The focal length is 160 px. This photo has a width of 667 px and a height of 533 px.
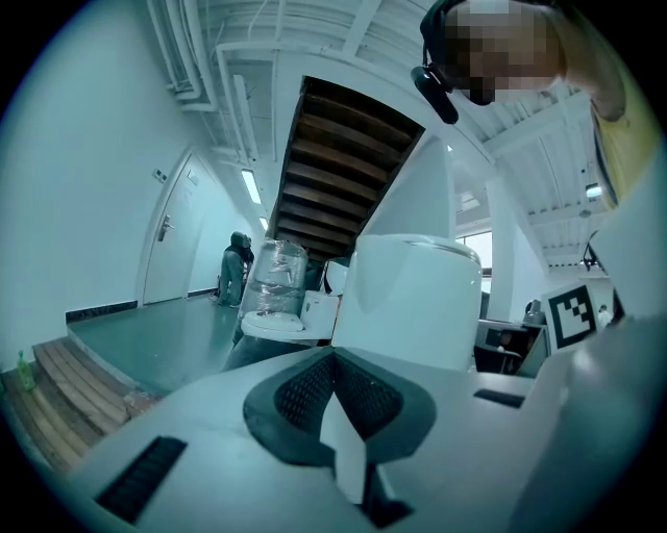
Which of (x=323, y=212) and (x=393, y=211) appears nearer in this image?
(x=393, y=211)

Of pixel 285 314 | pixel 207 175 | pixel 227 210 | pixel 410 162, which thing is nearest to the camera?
pixel 285 314

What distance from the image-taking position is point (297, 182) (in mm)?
1874

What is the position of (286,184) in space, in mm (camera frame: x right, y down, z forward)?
(-620, -1080, 1859)

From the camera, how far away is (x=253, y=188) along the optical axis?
110.27 inches

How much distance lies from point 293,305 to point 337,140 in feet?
5.958

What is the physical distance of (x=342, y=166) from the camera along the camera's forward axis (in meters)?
1.652

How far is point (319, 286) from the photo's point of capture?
1804 millimetres

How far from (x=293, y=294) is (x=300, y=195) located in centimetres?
128.0

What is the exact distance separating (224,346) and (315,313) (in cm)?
123.8

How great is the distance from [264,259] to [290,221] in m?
1.116

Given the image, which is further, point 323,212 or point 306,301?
point 323,212

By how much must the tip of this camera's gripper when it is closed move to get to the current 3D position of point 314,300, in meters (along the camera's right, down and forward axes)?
(-0.162, 0.202, 1.098)

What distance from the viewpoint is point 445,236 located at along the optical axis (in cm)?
106.6

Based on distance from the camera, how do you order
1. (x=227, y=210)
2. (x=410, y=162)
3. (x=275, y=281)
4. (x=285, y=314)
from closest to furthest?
(x=285, y=314) → (x=275, y=281) → (x=410, y=162) → (x=227, y=210)

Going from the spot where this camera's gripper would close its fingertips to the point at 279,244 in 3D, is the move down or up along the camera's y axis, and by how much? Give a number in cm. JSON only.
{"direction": "up", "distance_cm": 28.7}

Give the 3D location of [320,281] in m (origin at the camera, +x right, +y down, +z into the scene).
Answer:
(-0.159, 0.165, 1.850)

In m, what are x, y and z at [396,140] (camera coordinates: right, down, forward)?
(0.687, -1.407, 1.381)

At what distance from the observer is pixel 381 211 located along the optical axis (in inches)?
85.06

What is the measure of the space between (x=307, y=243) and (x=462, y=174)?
2.446m

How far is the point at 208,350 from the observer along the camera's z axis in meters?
1.281

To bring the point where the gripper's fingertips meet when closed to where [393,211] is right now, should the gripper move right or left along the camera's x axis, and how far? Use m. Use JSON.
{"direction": "right", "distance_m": 0.743}

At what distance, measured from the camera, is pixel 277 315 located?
3.725 feet

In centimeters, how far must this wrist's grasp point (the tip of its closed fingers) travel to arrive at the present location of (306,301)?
127.9

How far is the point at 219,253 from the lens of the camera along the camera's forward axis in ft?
10.875

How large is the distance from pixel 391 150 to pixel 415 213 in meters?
0.813
